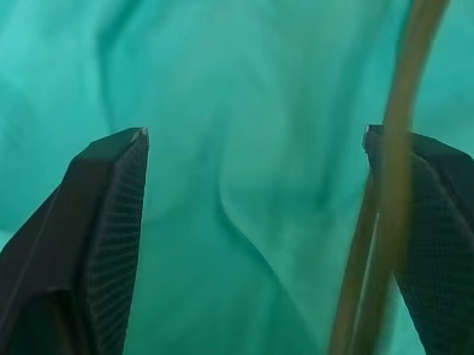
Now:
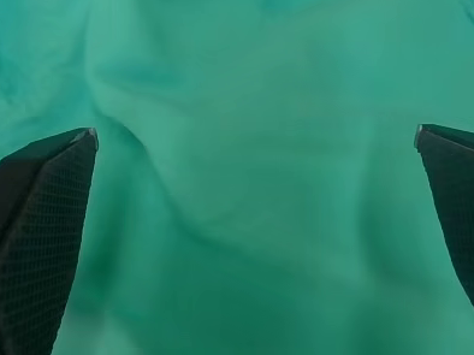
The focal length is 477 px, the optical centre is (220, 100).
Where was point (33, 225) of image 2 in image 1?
on the gripper
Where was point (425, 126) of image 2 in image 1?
on the gripper
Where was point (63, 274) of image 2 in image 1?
on the gripper
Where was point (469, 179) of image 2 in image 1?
on the gripper
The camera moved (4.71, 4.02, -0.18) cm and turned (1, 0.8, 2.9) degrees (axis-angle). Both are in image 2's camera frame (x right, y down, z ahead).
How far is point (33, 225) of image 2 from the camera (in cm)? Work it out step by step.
Same point in image 1: it moves with the camera, so can't triangulate
Depth ≈ 7.0 cm
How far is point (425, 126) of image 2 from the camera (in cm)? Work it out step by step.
Same point in image 1: it moves with the camera, so can't triangulate
Depth ≈ 10.2 cm
